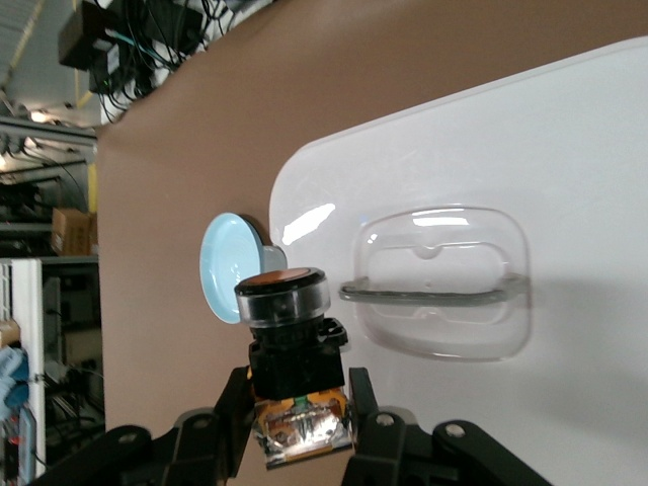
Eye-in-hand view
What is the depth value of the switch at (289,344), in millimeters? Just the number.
133
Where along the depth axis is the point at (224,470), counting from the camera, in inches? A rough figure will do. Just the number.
5
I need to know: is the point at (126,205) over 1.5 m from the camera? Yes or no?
No.
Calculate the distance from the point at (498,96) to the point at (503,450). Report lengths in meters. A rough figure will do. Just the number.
0.19
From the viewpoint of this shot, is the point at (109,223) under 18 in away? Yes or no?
No.
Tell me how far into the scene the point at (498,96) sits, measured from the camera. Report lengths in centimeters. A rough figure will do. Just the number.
22
